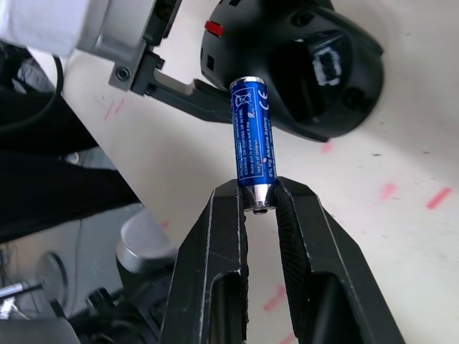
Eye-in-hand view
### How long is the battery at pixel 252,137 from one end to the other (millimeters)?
50 millimeters

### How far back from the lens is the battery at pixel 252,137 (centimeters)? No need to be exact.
10 centimeters

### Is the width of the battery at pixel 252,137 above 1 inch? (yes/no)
no

